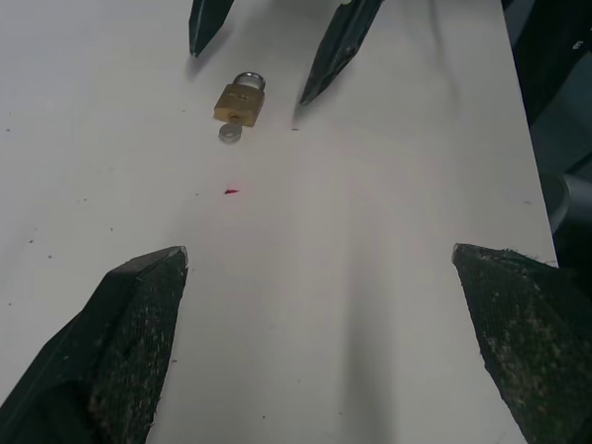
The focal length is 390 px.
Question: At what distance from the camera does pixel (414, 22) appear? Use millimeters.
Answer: 290 millimeters

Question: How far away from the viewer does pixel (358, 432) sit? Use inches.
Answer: 5.5 inches

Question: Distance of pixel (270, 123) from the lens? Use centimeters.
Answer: 21.7 centimeters

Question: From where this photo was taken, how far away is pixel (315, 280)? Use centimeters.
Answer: 17.0 centimeters

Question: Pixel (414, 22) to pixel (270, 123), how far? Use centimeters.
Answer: 15.8 centimeters

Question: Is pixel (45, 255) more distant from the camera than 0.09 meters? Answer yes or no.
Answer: Yes

